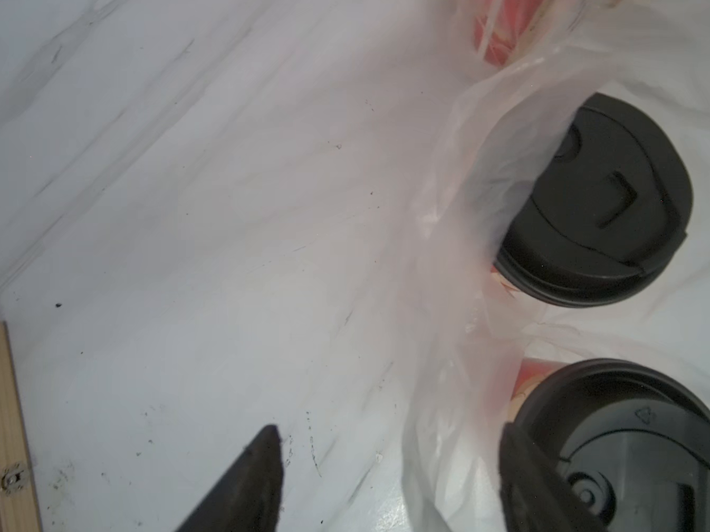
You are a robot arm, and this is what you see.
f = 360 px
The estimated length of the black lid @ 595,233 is 0.08 metres.
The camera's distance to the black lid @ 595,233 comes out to 0.13 metres.
